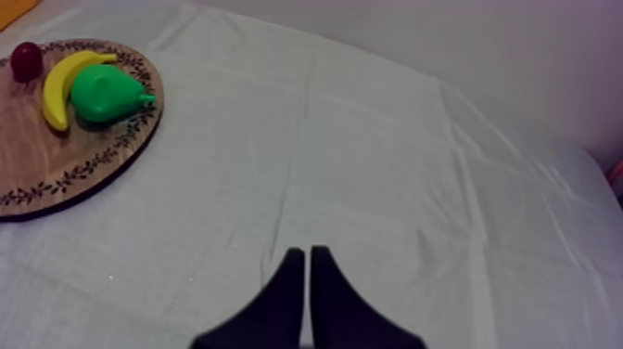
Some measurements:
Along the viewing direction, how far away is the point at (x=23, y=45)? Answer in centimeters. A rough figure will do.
32
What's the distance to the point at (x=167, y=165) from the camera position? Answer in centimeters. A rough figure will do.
33
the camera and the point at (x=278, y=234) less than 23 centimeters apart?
no
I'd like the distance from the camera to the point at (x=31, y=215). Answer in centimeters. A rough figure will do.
24
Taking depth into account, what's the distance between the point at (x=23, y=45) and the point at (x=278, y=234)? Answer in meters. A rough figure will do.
0.40
